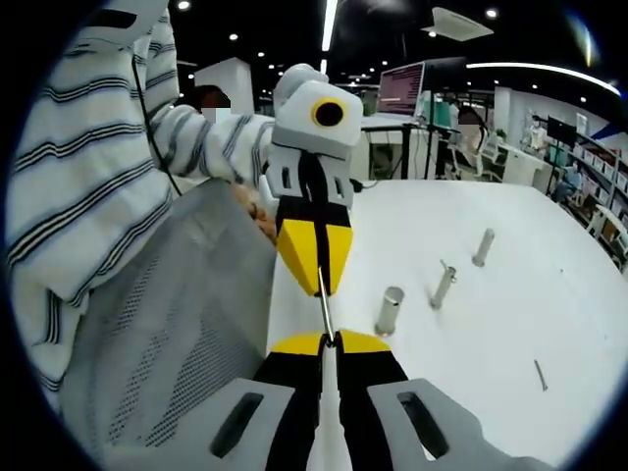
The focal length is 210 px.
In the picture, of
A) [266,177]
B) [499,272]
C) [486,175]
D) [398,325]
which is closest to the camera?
[266,177]

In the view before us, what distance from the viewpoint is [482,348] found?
0.550 feet

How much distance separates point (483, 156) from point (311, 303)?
3.852m

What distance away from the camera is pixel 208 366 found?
6.34 inches

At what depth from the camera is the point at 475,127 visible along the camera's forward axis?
57.84 inches

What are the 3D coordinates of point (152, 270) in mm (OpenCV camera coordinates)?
(-170, 30, 152)

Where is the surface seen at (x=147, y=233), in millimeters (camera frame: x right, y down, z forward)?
(-167, -6, 144)

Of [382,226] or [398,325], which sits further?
[382,226]

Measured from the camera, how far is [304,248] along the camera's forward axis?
0.123 metres

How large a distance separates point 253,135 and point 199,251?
16.7cm

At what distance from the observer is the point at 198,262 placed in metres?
0.214

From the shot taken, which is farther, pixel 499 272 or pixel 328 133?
pixel 499 272

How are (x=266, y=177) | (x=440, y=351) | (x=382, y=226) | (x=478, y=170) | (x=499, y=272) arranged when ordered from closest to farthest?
(x=266, y=177) → (x=440, y=351) → (x=499, y=272) → (x=382, y=226) → (x=478, y=170)

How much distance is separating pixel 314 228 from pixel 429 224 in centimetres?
33.2

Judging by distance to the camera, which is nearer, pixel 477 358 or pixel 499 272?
pixel 477 358

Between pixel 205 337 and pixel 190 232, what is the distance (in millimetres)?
125

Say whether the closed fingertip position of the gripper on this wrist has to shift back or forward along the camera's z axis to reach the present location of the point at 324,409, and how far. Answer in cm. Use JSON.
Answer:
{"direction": "forward", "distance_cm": 2.1}

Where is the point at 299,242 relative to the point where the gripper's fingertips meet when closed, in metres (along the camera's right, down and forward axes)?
(-0.019, -0.060, -0.002)

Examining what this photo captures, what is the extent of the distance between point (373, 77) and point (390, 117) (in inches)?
199.44

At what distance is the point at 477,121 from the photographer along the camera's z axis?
1.431m

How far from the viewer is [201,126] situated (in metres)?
0.243

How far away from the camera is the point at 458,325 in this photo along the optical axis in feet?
0.665

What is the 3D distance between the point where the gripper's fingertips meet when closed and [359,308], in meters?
0.128

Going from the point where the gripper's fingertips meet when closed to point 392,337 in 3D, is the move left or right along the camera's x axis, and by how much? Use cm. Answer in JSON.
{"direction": "right", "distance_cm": 7.3}

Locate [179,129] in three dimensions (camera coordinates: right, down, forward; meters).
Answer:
(-0.219, -0.168, 0.224)

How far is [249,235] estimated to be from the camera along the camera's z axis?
30.9cm

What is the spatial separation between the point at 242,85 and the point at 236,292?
4967 mm
